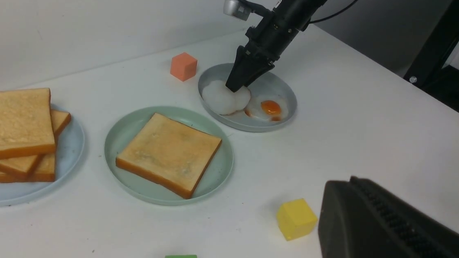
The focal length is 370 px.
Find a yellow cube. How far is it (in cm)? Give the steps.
Pixel: (295, 218)
Opposite edges: (288, 201), (304, 236)
Size in the image = √((304 - 288)² + (236 - 201)²) = 38 px
Physical size ≈ 4.9 cm
Depth = focal length × physical size / size in the image = 370 × 4.9 / 38 = 47.7 cm
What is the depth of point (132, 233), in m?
0.46
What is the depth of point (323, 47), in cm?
93.2
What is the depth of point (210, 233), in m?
0.48
